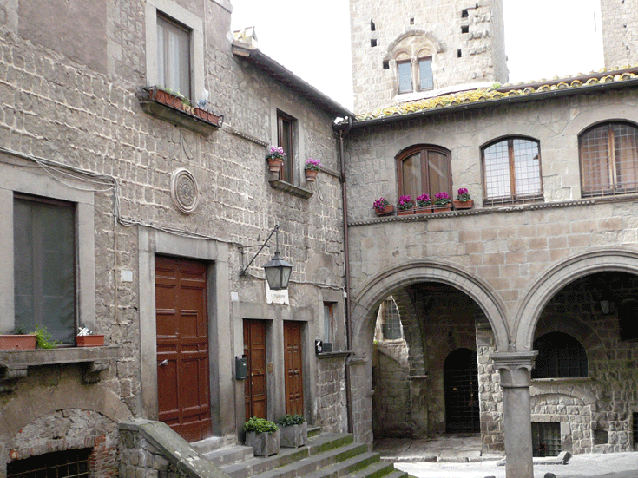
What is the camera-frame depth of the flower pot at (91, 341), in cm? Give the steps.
Edge pixels: (75, 340), (104, 340)
Physical span across the view ≈ 31.1 cm
Apparent span = 104 - 75 = 29 px
Focal length ≈ 650 px
Distance from the camera = focal length × physical span / apparent span = 650 × 31.1 / 29 = 697.1 cm
